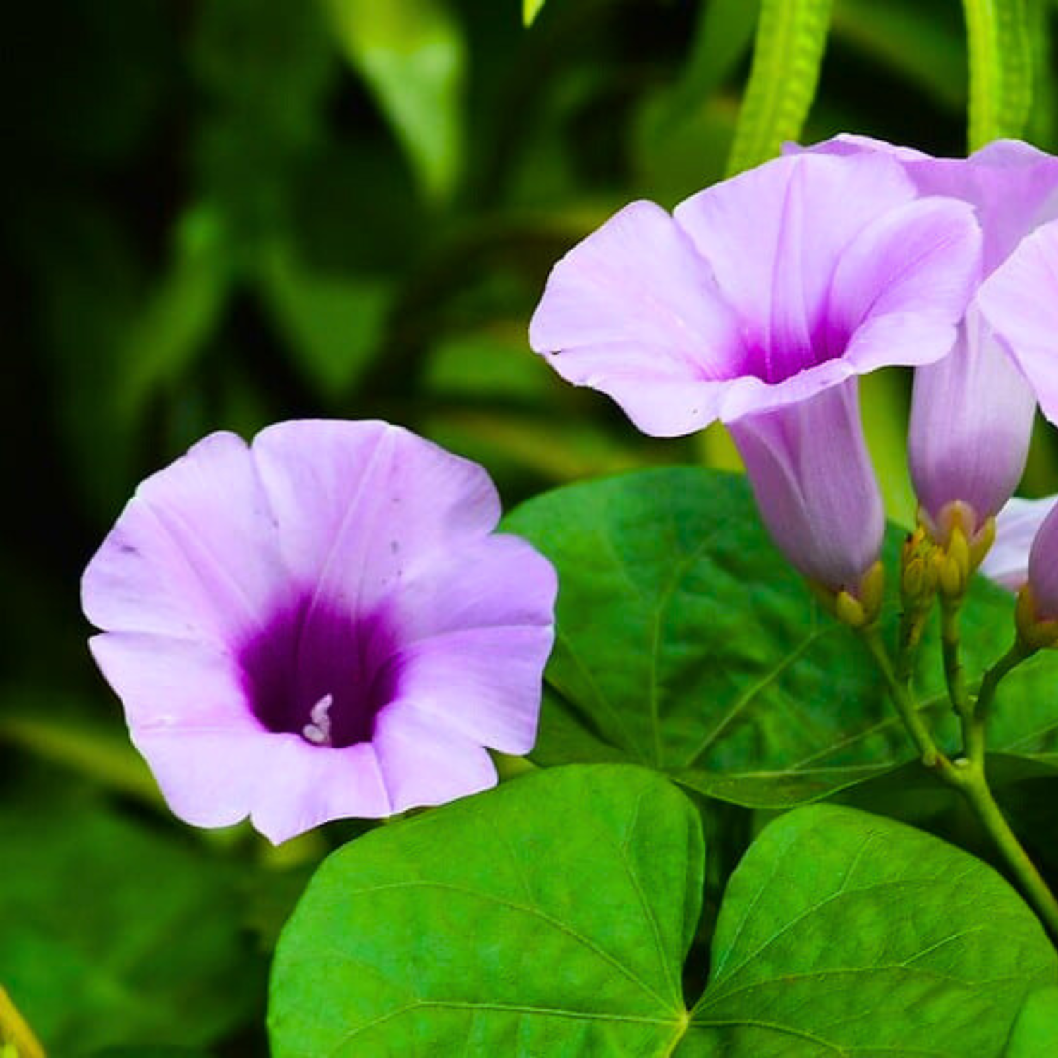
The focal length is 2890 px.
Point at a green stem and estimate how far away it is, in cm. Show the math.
Position in the image: (905, 702)
Edge pixels: (865, 628), (939, 769)
Size in pixels = √((939 − 865)² + (769 − 628)²) = 159 px
Actual size ≈ 2.0 cm
Depth = focal length × actual size ÷ size in pixels = 2890 × 2.0 ÷ 159 = 36.4 cm
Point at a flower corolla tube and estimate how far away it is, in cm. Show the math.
Position in the image: (321, 628)
Edge pixels: (86, 611), (552, 634)
Size in pixels = √((552 − 86)² + (634 − 611)²) = 467 px
Actual size ≈ 5.9 cm
Depth = focal length × actual size ÷ size in pixels = 2890 × 5.9 ÷ 467 = 36.5 cm
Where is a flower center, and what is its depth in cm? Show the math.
Position in the image: (321, 672)
Edge pixels: (240, 666), (399, 674)
Size in pixels = √((399 − 240)² + (674 − 666)²) = 159 px
Actual size ≈ 2.1 cm
Depth = focal length × actual size ÷ size in pixels = 2890 × 2.1 ÷ 159 = 38.2 cm
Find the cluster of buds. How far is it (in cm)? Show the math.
Position in the image: (944, 554)
Edge pixels: (905, 606), (975, 513)
Size in pixels = √((975 − 905)² + (606 − 513)²) = 116 px
Actual size ≈ 1.5 cm
Depth = focal length × actual size ÷ size in pixels = 2890 × 1.5 ÷ 116 = 37.4 cm
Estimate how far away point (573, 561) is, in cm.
41.2
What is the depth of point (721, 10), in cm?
49.5
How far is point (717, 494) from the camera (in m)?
0.415
